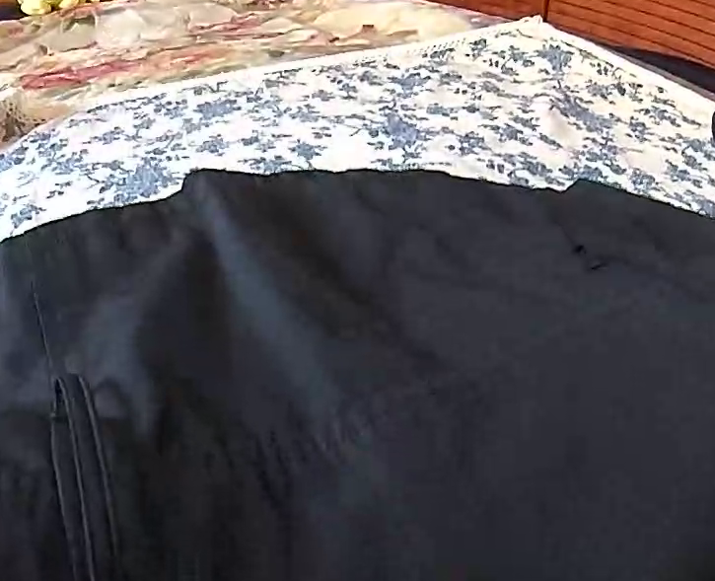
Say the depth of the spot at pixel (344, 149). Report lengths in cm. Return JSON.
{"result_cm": 49.2}

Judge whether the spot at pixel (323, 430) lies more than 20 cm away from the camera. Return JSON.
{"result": false}

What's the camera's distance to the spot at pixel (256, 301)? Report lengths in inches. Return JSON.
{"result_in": 8.2}

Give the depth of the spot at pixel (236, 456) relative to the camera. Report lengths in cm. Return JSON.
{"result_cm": 14.9}

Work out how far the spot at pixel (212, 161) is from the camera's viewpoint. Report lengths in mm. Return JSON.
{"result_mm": 478}

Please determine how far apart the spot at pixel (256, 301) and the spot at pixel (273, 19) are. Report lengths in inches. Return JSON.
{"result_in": 46.9}

